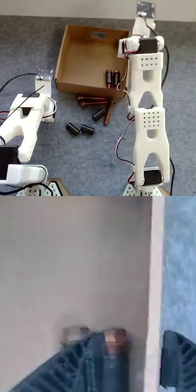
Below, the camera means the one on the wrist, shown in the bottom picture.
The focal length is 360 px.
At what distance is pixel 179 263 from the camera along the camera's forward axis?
21.5 centimetres

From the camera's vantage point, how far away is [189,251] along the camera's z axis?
0.702 ft

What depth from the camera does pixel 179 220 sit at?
0.709 feet

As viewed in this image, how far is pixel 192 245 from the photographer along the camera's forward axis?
0.701 ft

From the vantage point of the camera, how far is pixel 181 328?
213mm

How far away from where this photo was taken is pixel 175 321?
0.214 m
